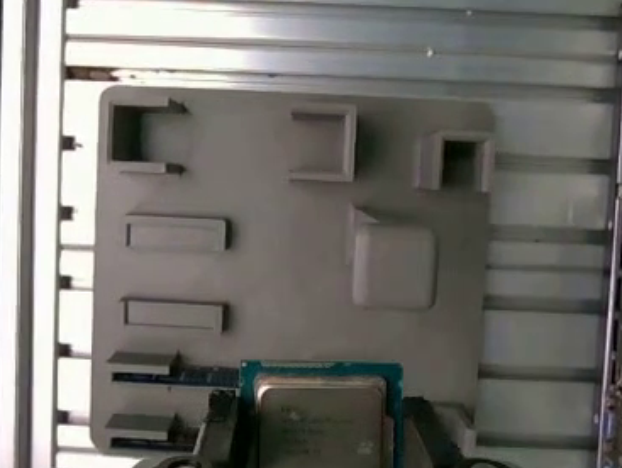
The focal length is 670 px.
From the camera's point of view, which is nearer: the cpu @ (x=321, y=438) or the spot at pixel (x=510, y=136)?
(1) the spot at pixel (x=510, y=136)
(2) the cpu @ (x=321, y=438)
2
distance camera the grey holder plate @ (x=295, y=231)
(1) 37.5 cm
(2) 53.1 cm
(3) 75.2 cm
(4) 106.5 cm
1
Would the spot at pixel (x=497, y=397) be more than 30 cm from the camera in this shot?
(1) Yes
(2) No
1
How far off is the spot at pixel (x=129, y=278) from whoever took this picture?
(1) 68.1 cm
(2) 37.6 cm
2
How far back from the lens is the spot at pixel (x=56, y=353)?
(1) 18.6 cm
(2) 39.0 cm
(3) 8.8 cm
2
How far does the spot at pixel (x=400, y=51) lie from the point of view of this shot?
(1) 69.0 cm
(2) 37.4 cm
2
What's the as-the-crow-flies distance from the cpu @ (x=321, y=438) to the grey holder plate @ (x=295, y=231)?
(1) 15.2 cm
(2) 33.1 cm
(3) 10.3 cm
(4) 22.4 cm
4
